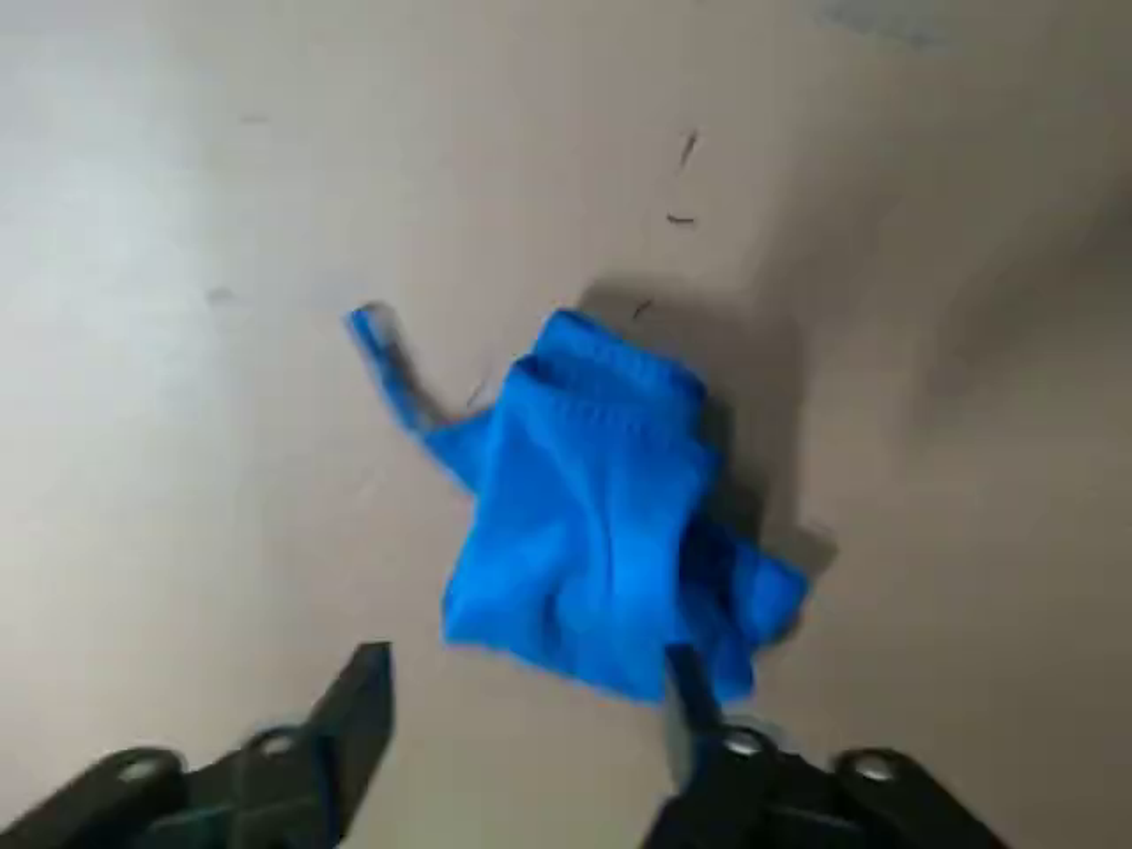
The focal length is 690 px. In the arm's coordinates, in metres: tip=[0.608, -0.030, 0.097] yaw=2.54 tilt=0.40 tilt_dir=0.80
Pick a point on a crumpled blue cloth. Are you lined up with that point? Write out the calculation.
Crumpled blue cloth: at (604, 522)
Spot straight below the gripper: (554, 514)
Gap right in the image ~ 0.015 m
Gap up in the image ~ 0.002 m
Image right, in the arm's axes = (cos(yaw), sin(yaw)) = (cos(2.54), sin(2.54)) = (-0.824, 0.566)
Image up, in the arm's axes = (-sin(yaw), cos(yaw)) = (-0.566, -0.824)
Move = gap right * image right + gap up * image up = 0.015 * (-0.824, 0.566) + 0.002 * (-0.566, -0.824) = (-0.013, 0.007) m
New position = tip + move = (0.608, -0.030) + (-0.013, 0.007) = (0.595, -0.023) m
Distance to move = sqrt((-0.013)**2 + 0.007**2) = 0.015 m
Lined up (within 0.02 m)? 0.015 < 0.02, so yes
